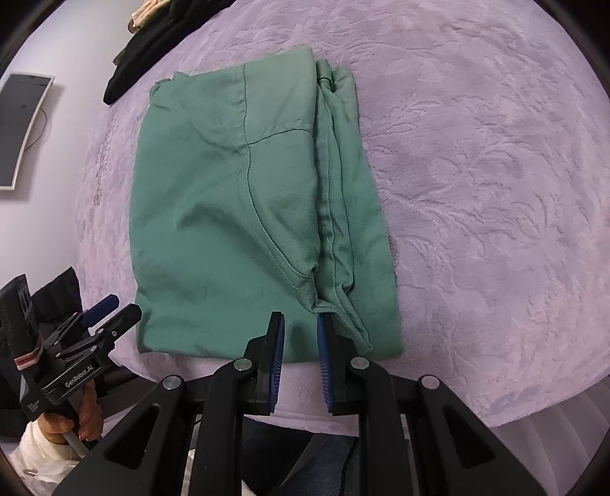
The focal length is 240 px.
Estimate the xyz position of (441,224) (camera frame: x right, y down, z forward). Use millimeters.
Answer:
(100, -24, 142)

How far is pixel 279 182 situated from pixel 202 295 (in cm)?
11.0

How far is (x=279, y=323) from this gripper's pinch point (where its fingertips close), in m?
0.025

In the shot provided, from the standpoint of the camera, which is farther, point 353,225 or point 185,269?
point 185,269

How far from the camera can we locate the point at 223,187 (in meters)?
0.159

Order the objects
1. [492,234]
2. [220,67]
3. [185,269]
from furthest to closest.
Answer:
1. [220,67]
2. [185,269]
3. [492,234]

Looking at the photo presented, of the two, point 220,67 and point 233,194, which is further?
point 220,67

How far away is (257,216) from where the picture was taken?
0.448 ft

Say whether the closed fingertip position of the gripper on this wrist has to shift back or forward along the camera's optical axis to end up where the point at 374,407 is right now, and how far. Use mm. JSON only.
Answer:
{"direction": "back", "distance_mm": 74}

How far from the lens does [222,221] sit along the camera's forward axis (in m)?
0.162

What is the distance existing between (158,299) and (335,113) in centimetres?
22.7

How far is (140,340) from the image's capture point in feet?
0.654

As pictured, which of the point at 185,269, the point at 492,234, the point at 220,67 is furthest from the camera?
the point at 220,67

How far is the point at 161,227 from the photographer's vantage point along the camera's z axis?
0.195m

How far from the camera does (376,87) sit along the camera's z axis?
0.161 meters

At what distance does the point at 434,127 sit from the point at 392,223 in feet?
0.299

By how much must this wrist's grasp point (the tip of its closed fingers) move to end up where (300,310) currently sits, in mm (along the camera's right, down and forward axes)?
(-1, -4, 20)

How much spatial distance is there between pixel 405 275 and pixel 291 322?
3.36 inches

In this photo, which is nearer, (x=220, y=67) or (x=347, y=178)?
(x=347, y=178)

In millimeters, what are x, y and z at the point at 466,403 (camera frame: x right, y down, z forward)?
(130, 113, 121)

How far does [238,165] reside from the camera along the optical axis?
0.527 feet

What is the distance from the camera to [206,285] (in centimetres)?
17.5

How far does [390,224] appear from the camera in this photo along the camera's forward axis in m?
0.159

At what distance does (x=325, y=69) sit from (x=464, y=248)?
194 millimetres

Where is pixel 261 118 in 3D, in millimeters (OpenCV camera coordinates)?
(-31, -111, 159)

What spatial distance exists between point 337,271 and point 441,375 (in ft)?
0.369

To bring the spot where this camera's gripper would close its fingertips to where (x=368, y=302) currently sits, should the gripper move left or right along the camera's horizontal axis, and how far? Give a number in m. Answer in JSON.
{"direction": "right", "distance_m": 0.040}
